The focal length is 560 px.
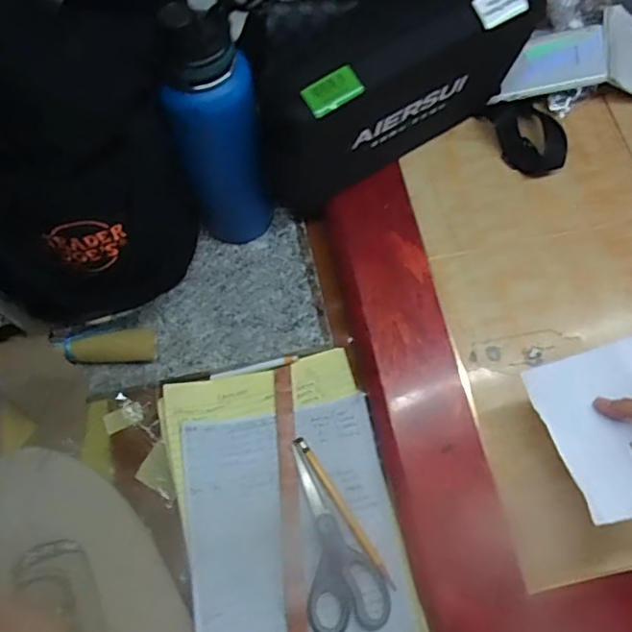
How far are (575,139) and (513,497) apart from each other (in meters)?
0.44

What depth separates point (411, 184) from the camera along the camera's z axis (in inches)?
27.34

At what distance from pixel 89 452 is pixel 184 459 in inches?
4.49

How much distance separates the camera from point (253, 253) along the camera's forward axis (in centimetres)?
68.9

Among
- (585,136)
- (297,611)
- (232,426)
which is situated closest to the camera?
(297,611)

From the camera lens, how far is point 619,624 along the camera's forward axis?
51.8 centimetres

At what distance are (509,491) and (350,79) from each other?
0.42 metres

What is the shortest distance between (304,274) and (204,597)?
1.186ft

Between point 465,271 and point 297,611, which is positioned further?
point 465,271

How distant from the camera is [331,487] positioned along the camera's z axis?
0.59m

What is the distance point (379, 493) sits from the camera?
0.59 metres

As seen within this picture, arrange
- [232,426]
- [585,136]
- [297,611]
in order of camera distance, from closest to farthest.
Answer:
[297,611]
[232,426]
[585,136]

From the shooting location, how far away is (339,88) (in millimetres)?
494

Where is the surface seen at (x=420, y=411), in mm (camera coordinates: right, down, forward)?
(111, 102, 598)

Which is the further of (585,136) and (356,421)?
(585,136)

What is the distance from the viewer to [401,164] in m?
0.71

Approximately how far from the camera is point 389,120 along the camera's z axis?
1.914ft

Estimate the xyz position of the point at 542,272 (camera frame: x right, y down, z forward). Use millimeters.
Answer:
(261, -50, 648)

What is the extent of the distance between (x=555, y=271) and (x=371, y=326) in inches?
8.90

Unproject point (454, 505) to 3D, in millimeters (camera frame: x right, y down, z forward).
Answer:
(138, 188, 557)

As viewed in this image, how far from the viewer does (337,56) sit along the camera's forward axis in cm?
57.5

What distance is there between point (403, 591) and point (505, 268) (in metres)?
0.36
